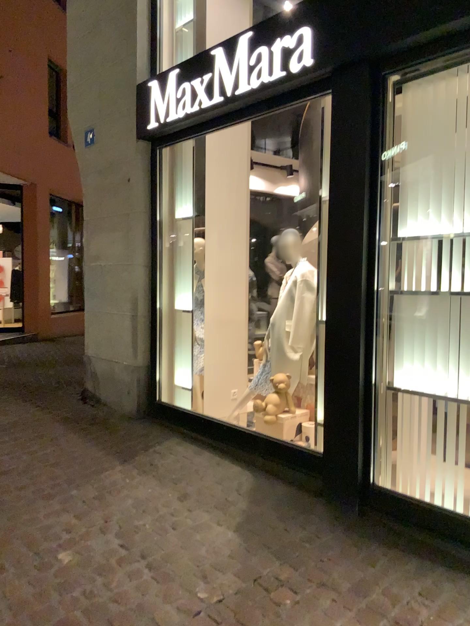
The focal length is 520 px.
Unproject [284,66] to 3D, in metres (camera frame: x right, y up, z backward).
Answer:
(0.30, 1.45, -3.13)

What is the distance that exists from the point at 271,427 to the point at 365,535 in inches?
52.8

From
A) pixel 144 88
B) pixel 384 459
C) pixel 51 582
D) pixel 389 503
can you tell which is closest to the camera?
pixel 51 582

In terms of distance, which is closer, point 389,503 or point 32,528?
point 32,528

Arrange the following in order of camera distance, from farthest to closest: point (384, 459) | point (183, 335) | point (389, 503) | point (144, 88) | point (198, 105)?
point (183, 335) > point (144, 88) > point (198, 105) > point (384, 459) > point (389, 503)

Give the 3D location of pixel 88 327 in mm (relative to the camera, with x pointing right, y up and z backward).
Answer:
(-1259, -186, -4496)

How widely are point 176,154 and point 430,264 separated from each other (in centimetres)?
243

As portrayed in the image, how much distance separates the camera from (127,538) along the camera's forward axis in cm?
258

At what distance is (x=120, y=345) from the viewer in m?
4.43

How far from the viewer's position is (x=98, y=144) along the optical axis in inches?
175

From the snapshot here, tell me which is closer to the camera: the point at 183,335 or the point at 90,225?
the point at 90,225

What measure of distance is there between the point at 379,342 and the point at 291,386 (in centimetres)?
125

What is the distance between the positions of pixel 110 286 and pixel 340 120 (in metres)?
2.42

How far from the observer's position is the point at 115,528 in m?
2.66

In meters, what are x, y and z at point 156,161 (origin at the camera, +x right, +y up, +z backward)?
(-0.68, 1.27, -4.56)

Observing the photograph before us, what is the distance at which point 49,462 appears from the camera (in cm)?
347

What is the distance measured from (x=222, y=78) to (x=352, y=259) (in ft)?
5.27

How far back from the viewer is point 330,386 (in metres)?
2.93

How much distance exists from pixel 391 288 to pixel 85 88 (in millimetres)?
3159

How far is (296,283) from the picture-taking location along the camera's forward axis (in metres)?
4.10

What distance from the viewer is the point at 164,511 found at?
287 cm

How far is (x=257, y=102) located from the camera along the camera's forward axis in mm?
3424

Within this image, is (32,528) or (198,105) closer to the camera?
(32,528)
